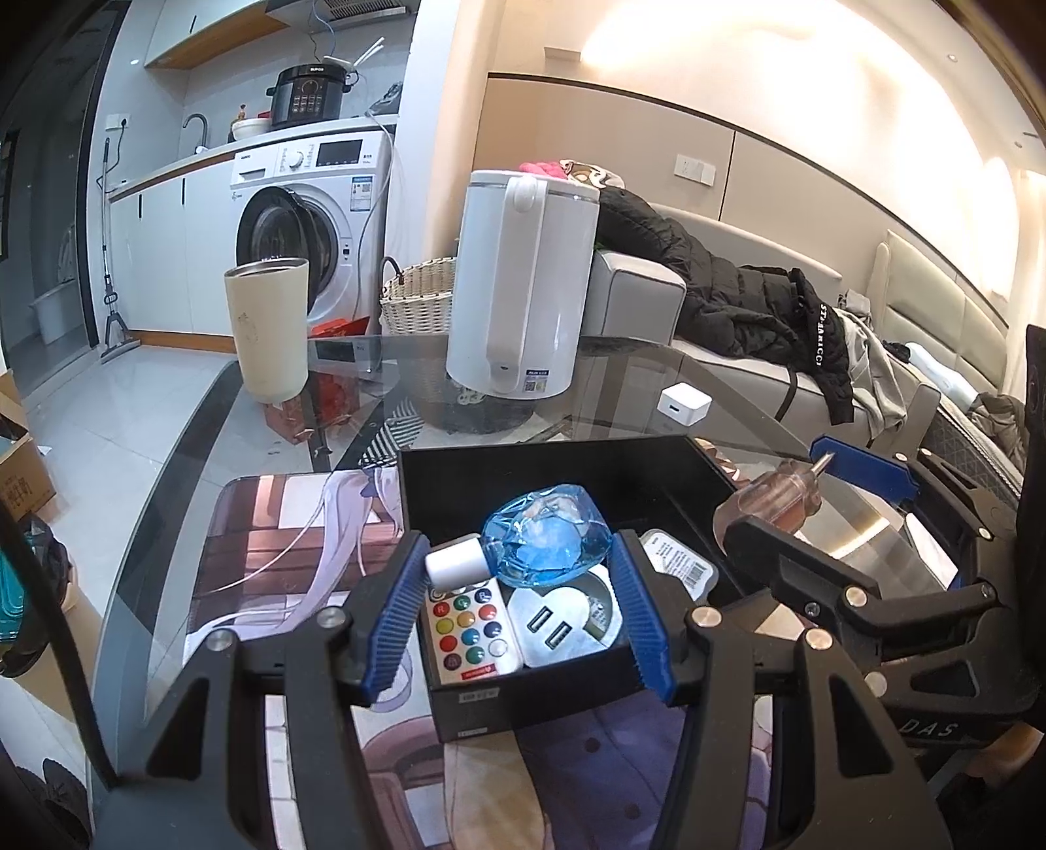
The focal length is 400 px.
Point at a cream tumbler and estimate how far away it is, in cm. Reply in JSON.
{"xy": [269, 327], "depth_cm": 29.4}
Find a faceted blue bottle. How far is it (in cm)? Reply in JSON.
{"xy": [546, 544], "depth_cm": 11.8}
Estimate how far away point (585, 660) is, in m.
0.109
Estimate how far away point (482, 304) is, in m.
0.351
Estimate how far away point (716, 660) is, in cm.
6.1
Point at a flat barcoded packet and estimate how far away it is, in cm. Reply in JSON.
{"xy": [677, 563], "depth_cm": 20.2}
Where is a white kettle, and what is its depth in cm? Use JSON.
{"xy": [523, 288], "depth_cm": 29.8}
